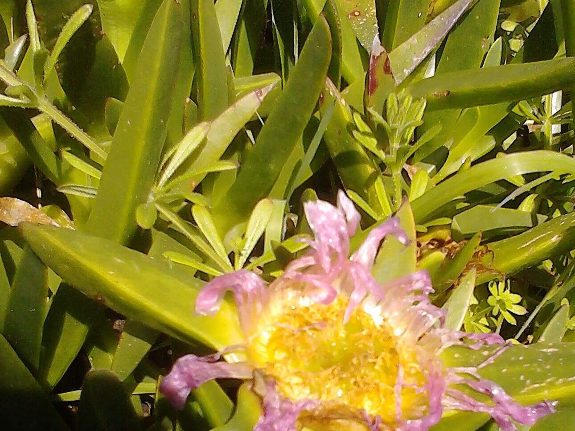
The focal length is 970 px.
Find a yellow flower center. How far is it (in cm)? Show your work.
Position in the image: (338, 357)
Opposite edges: (256, 326), (423, 388)
Size in pixels = √((423 − 256)² + (388 − 326)²) = 178 px
Real size ≈ 3.8 cm
Depth = focal length × real size / size in pixels = 970 × 3.8 / 178 = 20.7 cm
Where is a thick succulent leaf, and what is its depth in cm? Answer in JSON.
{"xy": [139, 130], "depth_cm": 19.9}
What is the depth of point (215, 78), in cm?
22.5
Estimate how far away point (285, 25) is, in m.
0.26
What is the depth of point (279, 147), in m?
0.22
